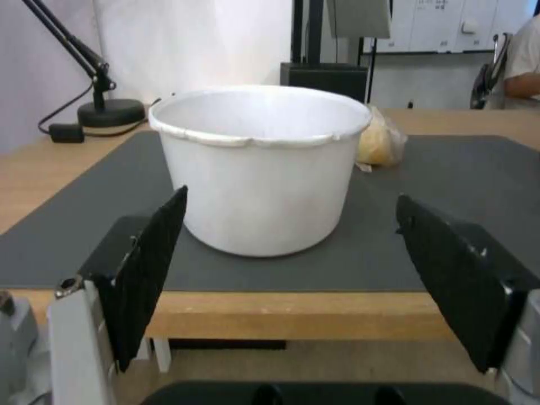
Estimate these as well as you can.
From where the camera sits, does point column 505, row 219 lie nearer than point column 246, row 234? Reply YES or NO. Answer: NO
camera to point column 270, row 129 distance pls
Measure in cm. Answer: 41 cm
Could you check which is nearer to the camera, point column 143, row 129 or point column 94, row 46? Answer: point column 143, row 129
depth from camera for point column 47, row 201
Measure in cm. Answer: 34 cm
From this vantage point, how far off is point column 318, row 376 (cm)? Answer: 110 cm
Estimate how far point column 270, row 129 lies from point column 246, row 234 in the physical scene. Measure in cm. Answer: 19 cm
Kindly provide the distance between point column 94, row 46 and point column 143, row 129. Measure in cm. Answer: 30 cm
